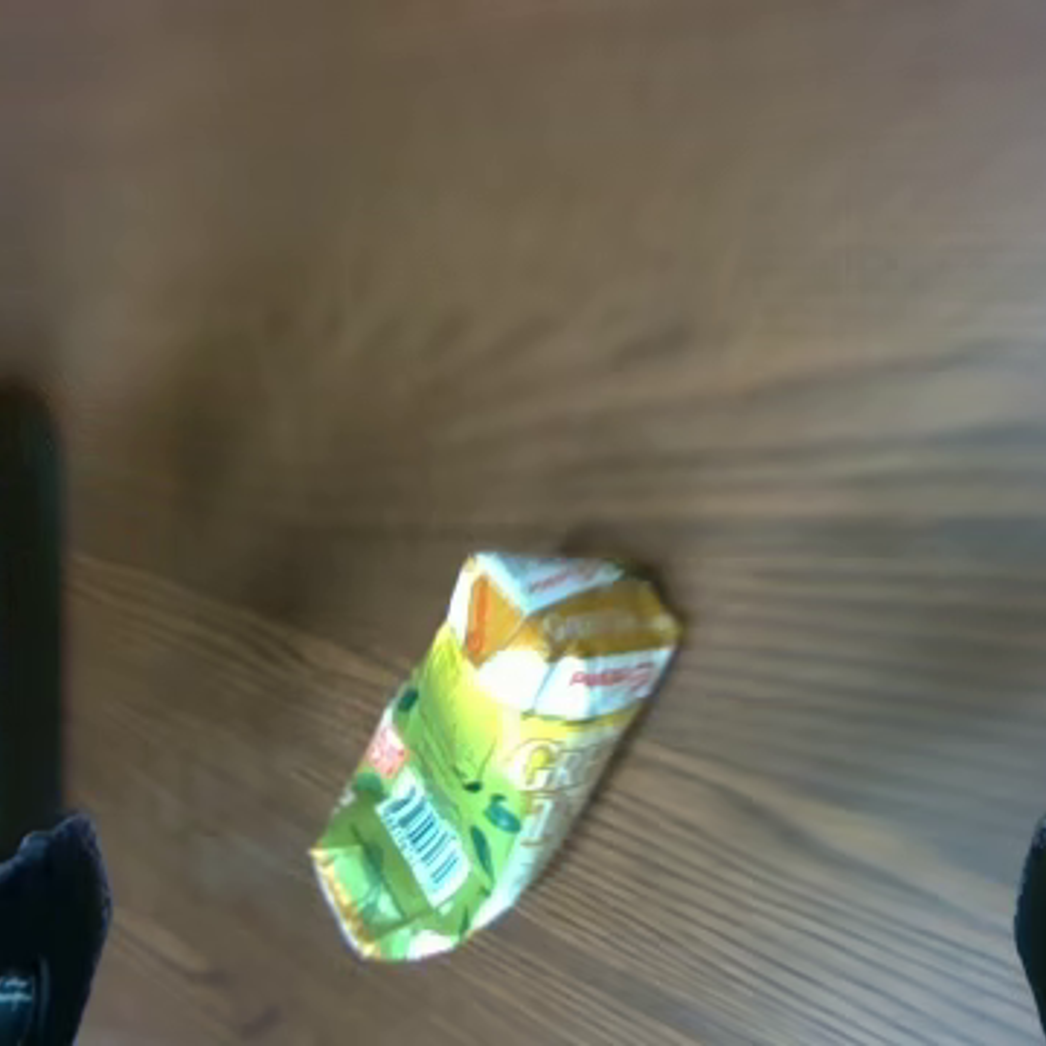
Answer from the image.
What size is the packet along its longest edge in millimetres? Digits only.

135

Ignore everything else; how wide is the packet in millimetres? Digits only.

63

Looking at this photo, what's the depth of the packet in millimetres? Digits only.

240

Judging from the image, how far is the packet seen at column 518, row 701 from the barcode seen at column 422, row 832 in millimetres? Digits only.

59

